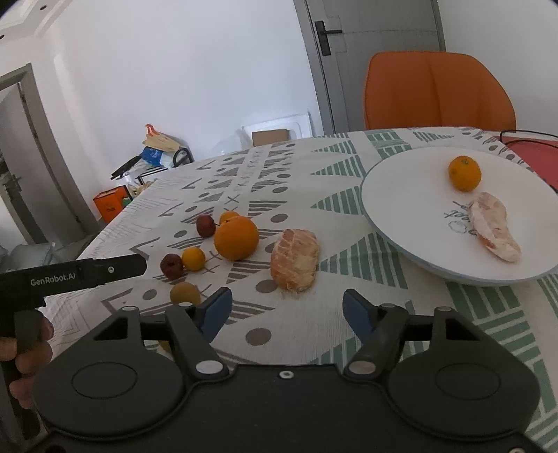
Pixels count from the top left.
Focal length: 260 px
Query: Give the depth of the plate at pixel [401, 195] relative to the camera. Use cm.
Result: 23.3
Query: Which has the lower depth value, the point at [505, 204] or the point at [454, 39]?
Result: point at [505, 204]
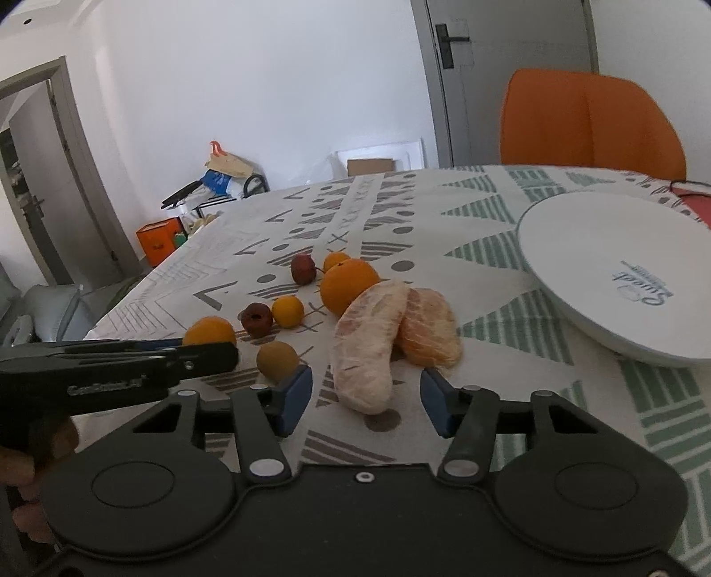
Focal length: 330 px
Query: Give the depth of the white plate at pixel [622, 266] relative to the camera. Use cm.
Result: 20.4
